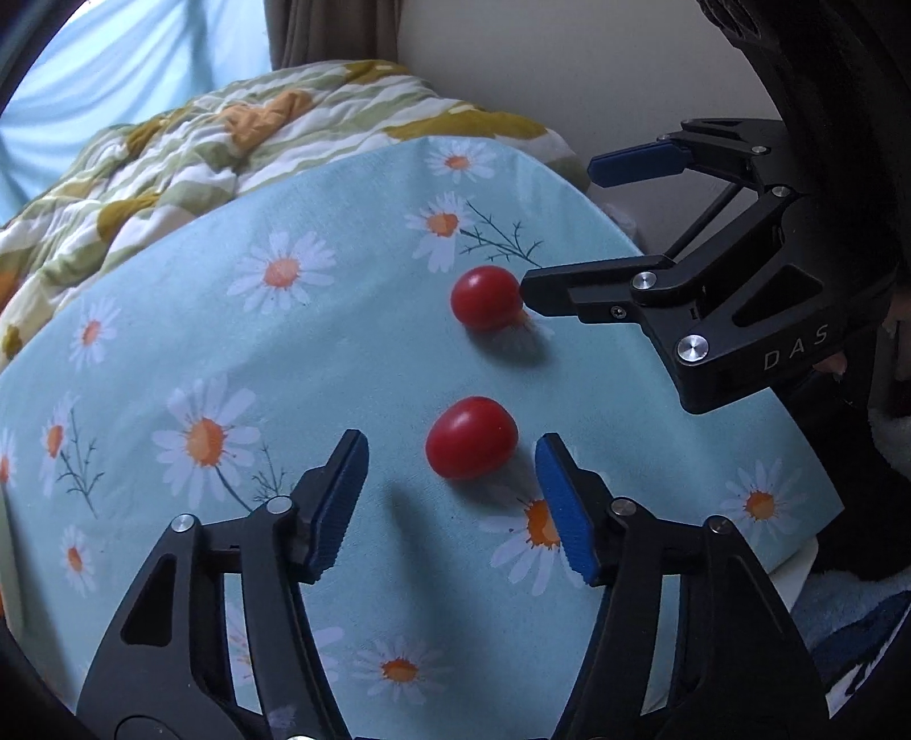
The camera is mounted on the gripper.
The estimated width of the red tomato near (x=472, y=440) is 0.034 metres.
